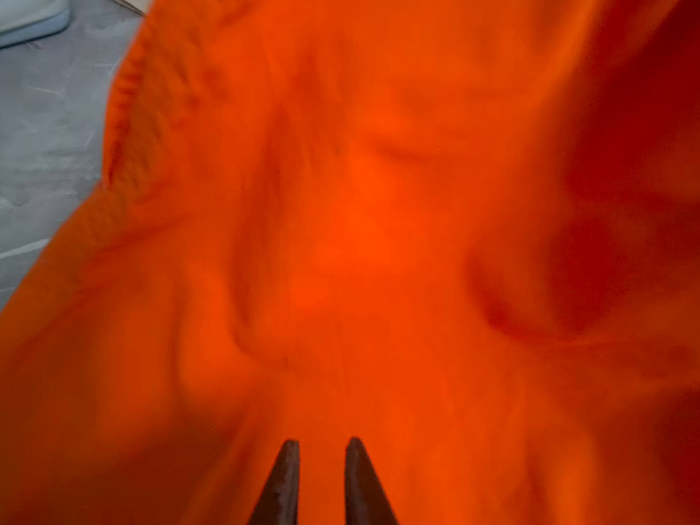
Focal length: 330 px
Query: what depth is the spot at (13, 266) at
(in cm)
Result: 16.2 centimeters
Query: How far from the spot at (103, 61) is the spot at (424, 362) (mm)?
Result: 300 millimeters
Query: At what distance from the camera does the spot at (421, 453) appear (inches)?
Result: 5.1 inches
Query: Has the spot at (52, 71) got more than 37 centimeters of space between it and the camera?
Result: no
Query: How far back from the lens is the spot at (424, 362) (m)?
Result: 0.142 meters
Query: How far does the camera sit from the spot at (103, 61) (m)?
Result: 0.236 meters
